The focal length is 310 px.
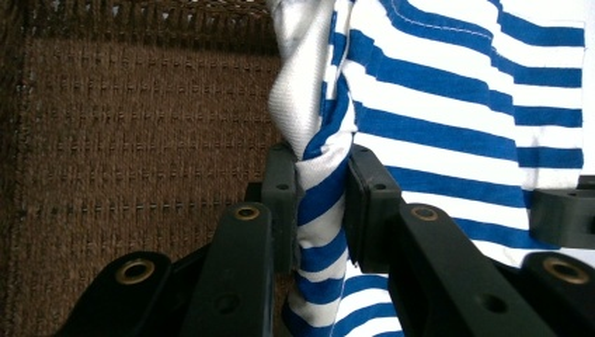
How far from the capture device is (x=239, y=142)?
0.942ft

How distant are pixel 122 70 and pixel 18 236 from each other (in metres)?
0.154

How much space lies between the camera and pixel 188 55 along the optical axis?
11.16 inches

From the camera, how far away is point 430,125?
0.118 meters

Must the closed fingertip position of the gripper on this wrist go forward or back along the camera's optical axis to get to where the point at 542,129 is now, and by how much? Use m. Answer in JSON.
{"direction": "forward", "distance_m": 0.025}

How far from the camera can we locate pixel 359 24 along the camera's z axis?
0.093 metres

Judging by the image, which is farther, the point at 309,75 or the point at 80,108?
the point at 80,108

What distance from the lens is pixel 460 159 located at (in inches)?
4.89

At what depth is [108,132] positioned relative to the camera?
25.7 centimetres

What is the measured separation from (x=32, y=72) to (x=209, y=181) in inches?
6.57

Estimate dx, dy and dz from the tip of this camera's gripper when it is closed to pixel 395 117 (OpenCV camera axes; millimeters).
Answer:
(26, -21, 0)

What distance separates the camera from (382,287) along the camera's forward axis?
124mm

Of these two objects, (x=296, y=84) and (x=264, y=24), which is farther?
(x=264, y=24)

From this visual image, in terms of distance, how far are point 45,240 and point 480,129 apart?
0.991ft

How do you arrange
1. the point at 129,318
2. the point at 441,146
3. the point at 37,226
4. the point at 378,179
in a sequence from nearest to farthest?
1. the point at 129,318
2. the point at 378,179
3. the point at 441,146
4. the point at 37,226

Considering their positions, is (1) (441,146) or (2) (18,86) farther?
(2) (18,86)

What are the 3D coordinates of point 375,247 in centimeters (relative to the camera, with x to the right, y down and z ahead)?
(1.9, 2.0, 7.6)

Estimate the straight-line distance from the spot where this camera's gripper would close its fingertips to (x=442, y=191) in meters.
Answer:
0.051

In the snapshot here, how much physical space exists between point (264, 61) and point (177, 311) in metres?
0.277

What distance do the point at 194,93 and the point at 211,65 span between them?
0.105 feet

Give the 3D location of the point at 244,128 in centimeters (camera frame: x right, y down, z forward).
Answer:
(-5.0, -3.8, 29.0)

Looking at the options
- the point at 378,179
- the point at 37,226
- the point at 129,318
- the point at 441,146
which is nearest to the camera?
the point at 129,318

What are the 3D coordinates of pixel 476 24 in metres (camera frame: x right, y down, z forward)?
(0.072, -0.058, 0.122)

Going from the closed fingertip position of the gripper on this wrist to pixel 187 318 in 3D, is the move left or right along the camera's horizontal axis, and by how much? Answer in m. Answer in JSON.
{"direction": "left", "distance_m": 0.027}

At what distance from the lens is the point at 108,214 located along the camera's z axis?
0.250 meters

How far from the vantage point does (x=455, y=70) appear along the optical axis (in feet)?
0.395

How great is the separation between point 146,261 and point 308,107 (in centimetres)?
5.5
